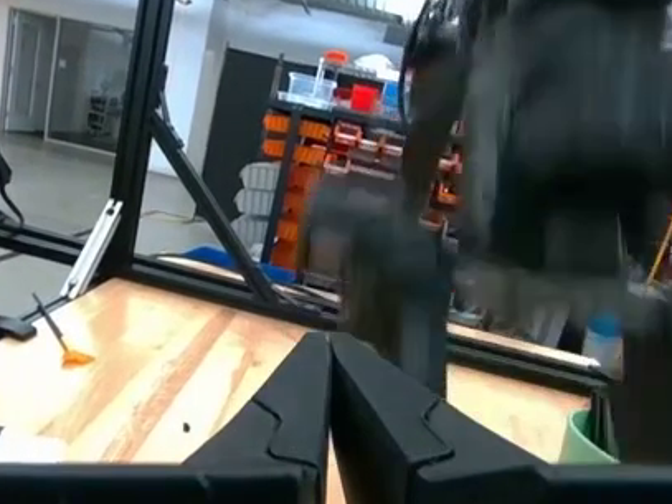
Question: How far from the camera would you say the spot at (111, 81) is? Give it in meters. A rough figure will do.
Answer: Roughly 4.29 m.

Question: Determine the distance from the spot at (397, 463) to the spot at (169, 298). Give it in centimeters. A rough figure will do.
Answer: Approximately 66 cm.

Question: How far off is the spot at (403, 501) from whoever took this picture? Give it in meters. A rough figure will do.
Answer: The depth is 0.06 m.

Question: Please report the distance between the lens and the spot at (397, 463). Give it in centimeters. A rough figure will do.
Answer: About 6 cm from the camera.

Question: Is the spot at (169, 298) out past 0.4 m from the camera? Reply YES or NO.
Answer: YES

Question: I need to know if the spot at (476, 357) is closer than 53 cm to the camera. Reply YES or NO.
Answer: NO

